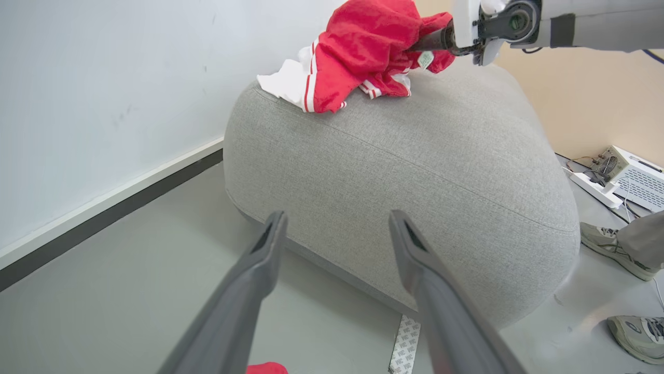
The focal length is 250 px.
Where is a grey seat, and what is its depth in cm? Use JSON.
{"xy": [415, 171], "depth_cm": 32.2}
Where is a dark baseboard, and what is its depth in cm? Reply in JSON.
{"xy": [103, 218], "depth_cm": 48.7}
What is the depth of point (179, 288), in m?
0.452
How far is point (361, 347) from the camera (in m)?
0.451
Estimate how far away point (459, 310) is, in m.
0.064
